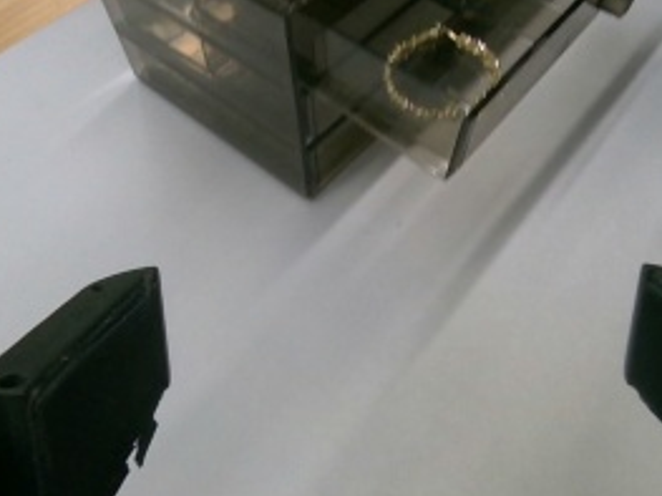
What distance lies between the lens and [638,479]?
0.20 m

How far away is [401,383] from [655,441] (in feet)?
0.33

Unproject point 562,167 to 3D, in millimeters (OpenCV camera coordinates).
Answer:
(117, -40, 273)

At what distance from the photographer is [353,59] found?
0.18 meters

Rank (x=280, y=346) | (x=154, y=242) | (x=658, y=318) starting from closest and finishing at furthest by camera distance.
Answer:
(x=658, y=318) → (x=280, y=346) → (x=154, y=242)

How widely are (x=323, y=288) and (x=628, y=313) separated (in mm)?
132

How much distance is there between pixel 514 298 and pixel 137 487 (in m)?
0.17

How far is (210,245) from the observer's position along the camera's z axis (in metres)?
0.26

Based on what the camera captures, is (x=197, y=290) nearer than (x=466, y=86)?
No

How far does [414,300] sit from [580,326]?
2.80 inches

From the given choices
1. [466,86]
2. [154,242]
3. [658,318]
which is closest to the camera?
[658,318]

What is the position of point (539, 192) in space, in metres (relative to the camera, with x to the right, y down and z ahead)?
(0.102, -0.027, 0.266)

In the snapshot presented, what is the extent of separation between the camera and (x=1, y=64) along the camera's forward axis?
32.0 centimetres

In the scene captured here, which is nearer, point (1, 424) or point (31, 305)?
point (1, 424)

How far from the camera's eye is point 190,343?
23.1 cm

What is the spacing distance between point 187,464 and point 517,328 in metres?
0.14

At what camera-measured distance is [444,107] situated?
0.542ft

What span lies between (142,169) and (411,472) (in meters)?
0.19

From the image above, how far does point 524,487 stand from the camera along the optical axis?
198mm

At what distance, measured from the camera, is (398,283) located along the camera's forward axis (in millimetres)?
243

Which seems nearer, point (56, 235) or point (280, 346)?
point (280, 346)

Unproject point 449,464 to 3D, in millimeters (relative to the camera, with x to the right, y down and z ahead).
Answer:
(45, 82, 203)

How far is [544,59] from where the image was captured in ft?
0.63
